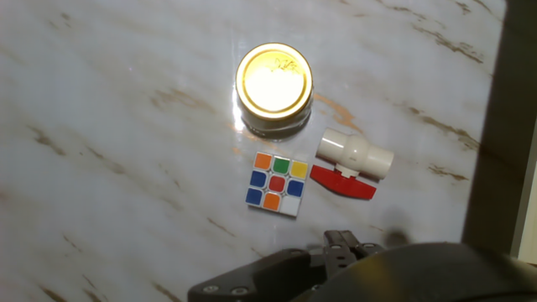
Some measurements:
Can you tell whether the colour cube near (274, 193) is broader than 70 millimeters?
no
